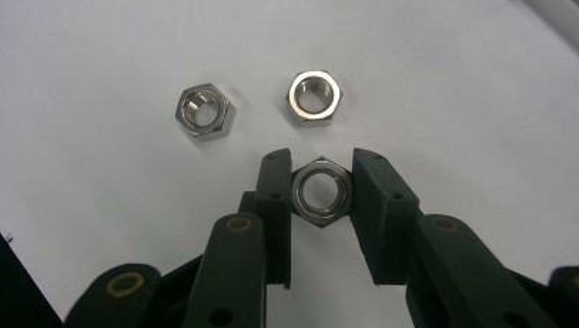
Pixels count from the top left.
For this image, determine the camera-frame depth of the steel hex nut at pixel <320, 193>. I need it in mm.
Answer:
around 123 mm
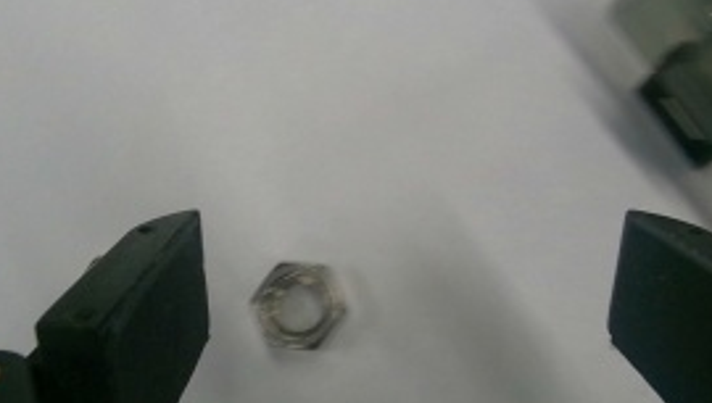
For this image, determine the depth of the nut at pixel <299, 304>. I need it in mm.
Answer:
around 148 mm
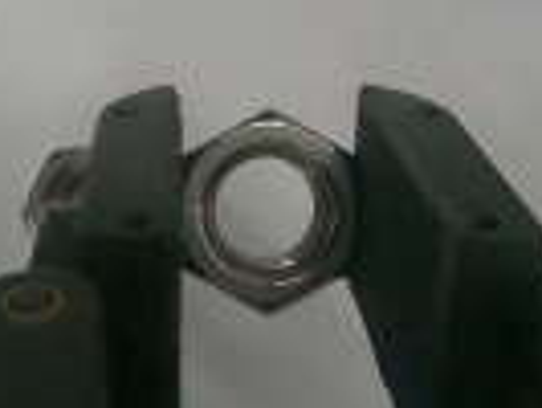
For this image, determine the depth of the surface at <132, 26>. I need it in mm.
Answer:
around 155 mm
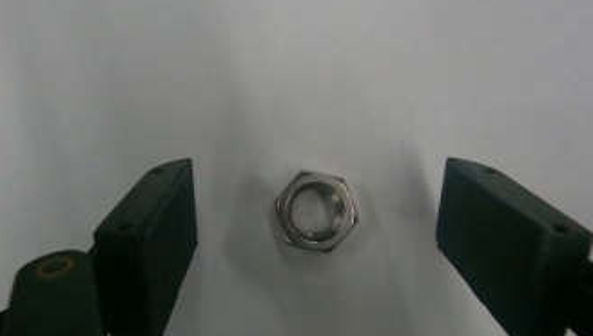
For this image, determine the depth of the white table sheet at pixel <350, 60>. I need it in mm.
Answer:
around 121 mm
